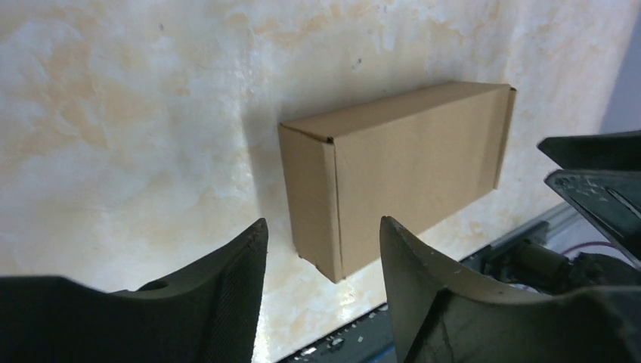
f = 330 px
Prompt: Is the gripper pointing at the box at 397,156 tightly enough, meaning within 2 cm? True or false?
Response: false

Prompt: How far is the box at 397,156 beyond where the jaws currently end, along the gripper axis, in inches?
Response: Something like 2.2 in.

